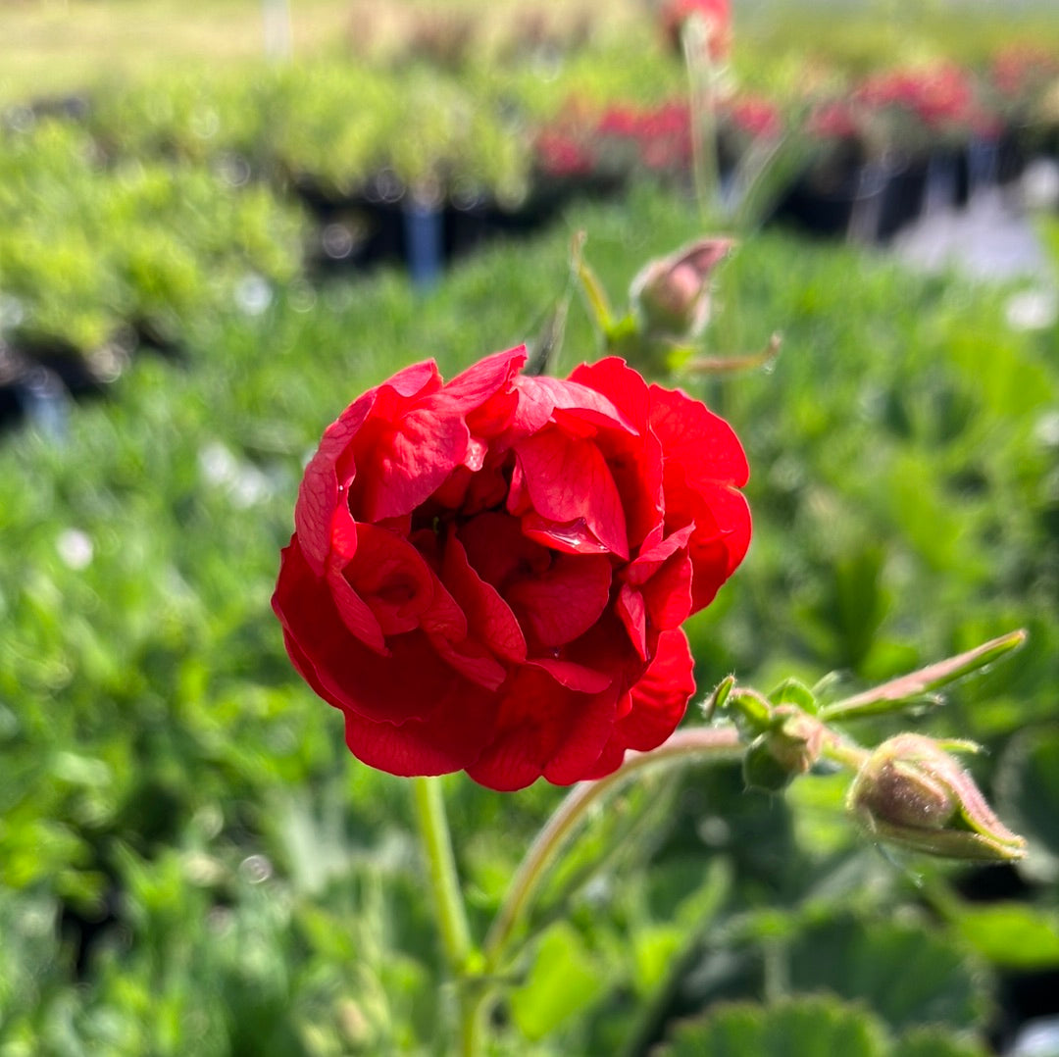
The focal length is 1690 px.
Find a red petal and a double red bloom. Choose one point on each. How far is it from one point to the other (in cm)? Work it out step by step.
Red petal: pixel (357, 660), depth ≈ 13.2 cm
Double red bloom: pixel (510, 568), depth ≈ 13.5 cm
Gap in the image plane ≈ 1.4 cm
Depth gap = 13.5 - 13.2 = 0.3 cm
Total distance = sqrt(gap in the image plane^2 + depth gap^2) = sqrt(1.4^2 + 0.3^2) = 1.4 cm
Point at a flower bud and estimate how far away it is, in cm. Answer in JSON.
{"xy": [928, 802], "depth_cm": 14.4}
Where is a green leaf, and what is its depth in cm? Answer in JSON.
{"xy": [923, 681], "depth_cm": 14.8}
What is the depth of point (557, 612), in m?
0.131
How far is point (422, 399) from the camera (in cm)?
13.4
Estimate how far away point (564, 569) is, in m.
0.133
